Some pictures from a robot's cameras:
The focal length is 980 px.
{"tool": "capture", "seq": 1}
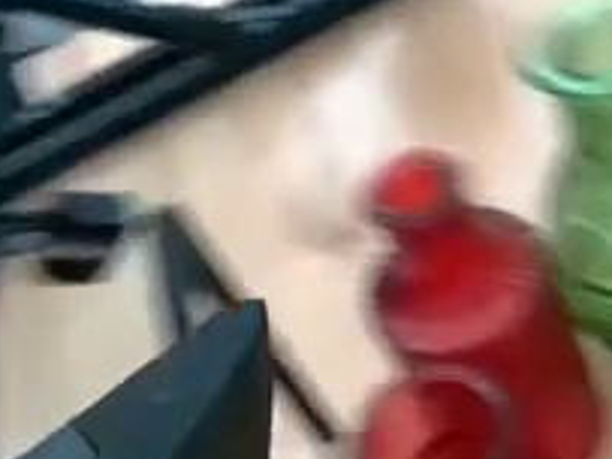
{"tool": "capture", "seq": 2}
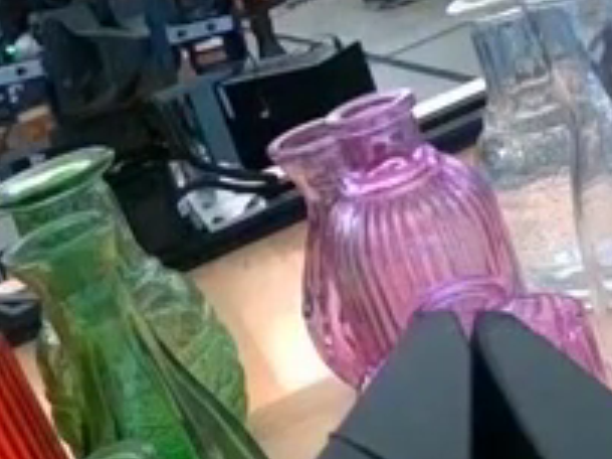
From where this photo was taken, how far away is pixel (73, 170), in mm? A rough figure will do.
I'd say 337 millimetres.
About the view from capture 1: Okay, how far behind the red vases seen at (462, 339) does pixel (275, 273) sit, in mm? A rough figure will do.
My estimate is 241 millimetres.
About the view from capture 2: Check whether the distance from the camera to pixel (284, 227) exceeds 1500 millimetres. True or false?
False
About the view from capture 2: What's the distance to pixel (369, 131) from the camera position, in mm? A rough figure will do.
319 millimetres, roughly.
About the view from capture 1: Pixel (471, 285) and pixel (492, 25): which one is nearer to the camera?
It's pixel (471, 285).
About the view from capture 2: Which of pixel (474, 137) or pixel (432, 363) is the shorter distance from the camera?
Going with pixel (432, 363).
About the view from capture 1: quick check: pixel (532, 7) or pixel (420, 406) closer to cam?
Should be pixel (420, 406).
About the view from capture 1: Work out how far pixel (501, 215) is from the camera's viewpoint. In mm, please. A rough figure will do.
300 millimetres from the camera.
